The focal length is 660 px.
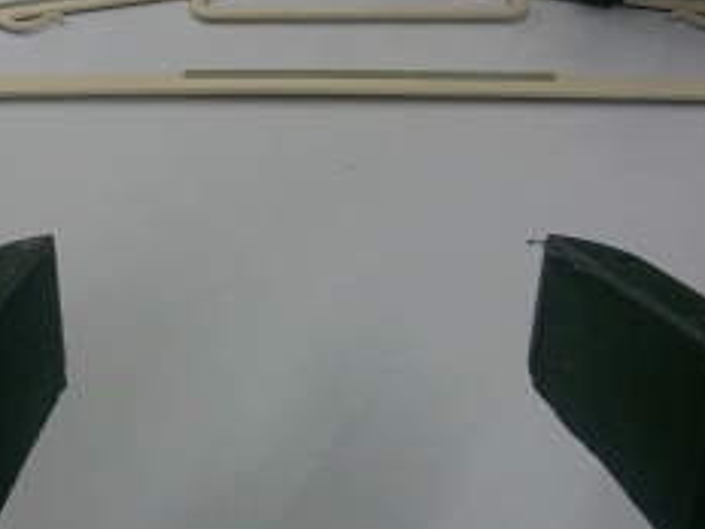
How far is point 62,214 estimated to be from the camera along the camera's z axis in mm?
217

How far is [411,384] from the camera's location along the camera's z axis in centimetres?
19.2

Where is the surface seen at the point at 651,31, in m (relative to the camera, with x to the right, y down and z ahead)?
(0.131, -0.104, 0.312)

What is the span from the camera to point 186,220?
0.723ft

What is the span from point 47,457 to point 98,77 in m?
0.162

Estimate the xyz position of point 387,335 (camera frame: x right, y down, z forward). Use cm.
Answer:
(0.9, 2.1, 20.1)

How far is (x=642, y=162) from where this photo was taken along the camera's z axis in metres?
0.257

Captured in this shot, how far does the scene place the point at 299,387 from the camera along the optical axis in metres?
0.187

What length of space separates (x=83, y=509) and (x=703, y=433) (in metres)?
0.141

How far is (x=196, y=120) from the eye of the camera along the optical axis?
0.826 feet

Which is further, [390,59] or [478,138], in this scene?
[390,59]

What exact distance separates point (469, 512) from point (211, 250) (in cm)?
10.7

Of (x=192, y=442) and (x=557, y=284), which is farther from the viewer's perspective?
(x=192, y=442)

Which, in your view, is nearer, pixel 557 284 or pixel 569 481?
pixel 557 284

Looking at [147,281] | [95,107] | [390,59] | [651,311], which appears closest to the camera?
[651,311]

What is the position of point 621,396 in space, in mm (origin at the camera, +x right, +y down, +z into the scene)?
(33, 16, 89)

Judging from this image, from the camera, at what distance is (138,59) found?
0.895 ft

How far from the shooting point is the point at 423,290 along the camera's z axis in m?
0.212

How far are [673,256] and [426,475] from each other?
0.113m

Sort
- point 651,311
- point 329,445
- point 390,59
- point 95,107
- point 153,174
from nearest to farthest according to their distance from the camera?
point 651,311
point 329,445
point 153,174
point 95,107
point 390,59

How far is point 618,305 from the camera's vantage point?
0.089 meters

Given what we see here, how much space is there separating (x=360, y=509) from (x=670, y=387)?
106mm

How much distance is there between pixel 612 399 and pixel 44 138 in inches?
8.77
